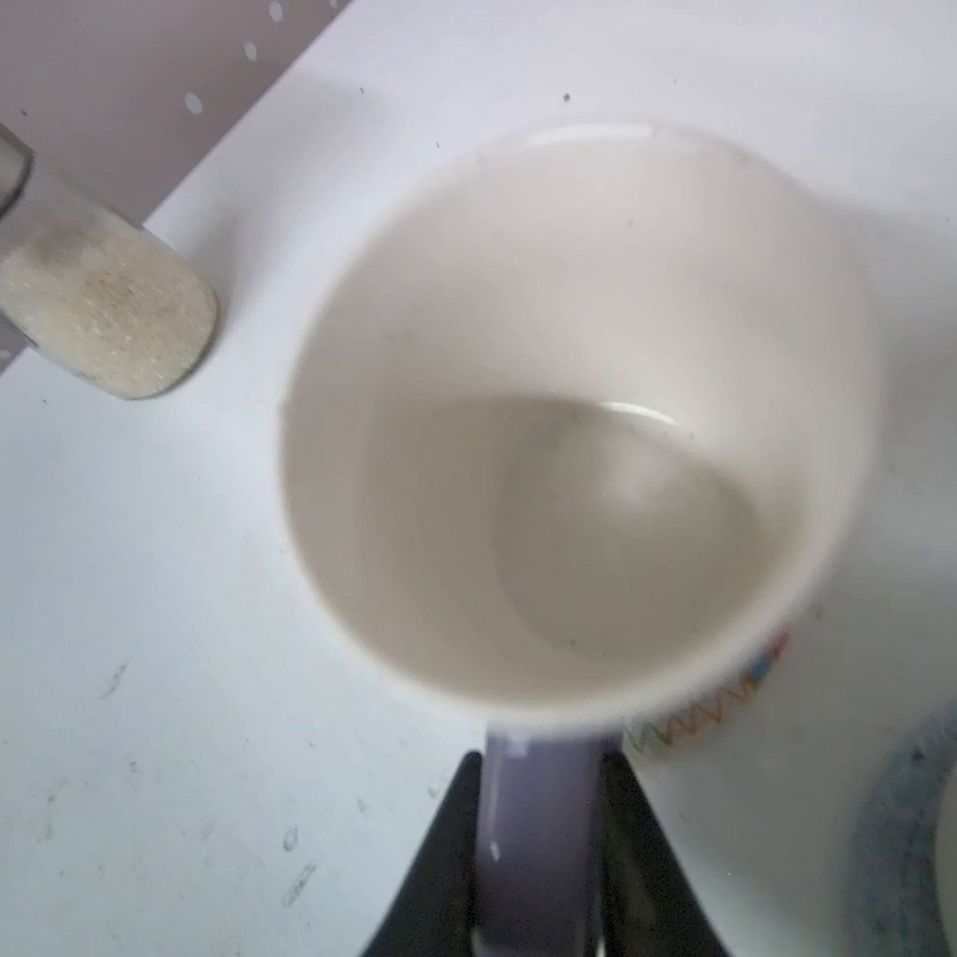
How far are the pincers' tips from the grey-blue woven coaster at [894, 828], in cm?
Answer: About 8.2 centimetres
